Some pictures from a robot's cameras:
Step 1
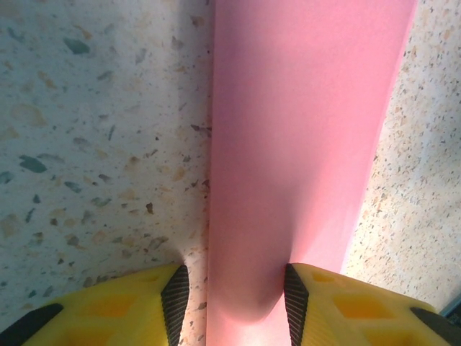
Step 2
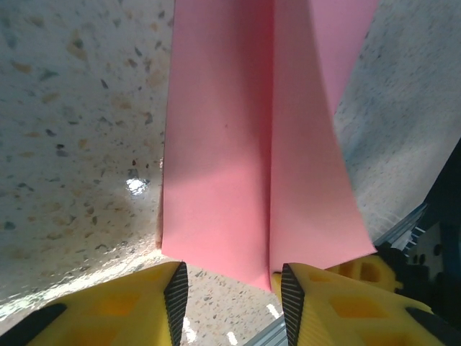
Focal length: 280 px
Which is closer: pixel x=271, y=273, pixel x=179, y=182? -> pixel x=179, y=182
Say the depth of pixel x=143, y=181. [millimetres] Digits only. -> 90
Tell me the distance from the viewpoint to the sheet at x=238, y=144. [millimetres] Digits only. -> 112
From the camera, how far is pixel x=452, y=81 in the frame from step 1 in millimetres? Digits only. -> 141
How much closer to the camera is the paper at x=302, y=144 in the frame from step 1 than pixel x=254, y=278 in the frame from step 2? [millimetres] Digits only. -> 83
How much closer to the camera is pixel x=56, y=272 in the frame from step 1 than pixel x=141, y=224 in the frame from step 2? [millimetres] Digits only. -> 28
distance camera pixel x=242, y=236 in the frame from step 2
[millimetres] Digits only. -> 145
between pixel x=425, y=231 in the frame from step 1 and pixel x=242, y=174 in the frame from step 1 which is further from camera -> pixel x=425, y=231 in the frame from step 1
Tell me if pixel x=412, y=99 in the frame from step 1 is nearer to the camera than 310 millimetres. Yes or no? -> yes
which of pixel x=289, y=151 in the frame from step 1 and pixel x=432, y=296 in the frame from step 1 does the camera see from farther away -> pixel x=432, y=296 in the frame from step 1
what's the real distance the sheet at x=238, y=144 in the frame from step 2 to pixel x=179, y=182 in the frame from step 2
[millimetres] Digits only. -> 28
